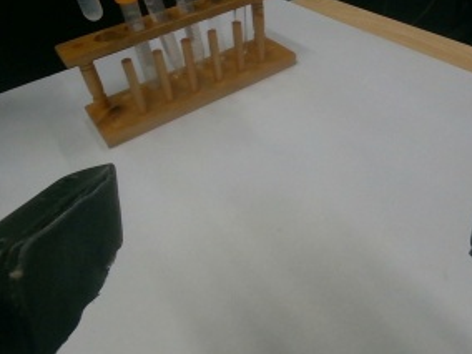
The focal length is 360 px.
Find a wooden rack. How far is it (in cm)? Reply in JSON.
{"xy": [128, 112], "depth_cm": 37.0}
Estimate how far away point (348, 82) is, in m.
0.41
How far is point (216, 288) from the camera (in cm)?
24.1
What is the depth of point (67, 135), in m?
0.37
